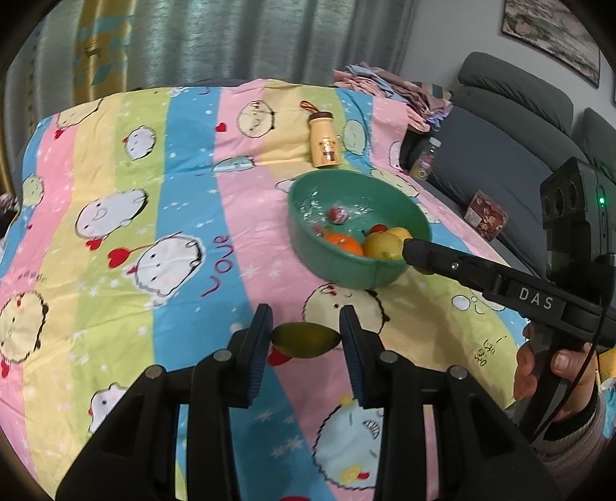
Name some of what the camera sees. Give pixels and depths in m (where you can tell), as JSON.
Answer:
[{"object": "grey sofa", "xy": [512, 130]}, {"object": "green bowl", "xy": [346, 269], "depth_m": 0.266}, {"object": "beige bottle", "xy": [325, 140], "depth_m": 0.516}, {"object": "striped cartoon bedsheet", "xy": [153, 215], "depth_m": 0.339}, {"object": "small patterned box", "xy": [484, 215], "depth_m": 0.531}, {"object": "small green-yellow mango", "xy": [305, 340], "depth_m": 0.108}]

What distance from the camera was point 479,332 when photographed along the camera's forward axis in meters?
0.27

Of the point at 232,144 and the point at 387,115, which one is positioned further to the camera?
the point at 387,115

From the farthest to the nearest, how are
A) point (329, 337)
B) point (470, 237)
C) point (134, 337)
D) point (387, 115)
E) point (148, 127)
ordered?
point (387, 115) → point (470, 237) → point (148, 127) → point (134, 337) → point (329, 337)

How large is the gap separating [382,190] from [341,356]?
278mm

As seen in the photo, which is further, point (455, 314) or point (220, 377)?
point (455, 314)

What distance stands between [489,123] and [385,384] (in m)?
0.99

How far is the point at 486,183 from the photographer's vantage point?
0.56 meters

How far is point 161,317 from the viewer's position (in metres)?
0.22

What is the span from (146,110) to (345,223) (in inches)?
19.67

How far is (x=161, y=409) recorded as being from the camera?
0.159ft

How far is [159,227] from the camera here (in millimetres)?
322

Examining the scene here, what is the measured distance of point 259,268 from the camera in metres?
0.30

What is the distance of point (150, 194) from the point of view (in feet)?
1.24

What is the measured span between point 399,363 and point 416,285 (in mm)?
280

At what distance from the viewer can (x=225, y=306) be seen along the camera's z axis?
25.1 centimetres

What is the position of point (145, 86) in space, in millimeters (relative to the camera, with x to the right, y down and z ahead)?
(-596, -602, 540)

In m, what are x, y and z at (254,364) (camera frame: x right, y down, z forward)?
(-0.020, 0.042, 0.080)
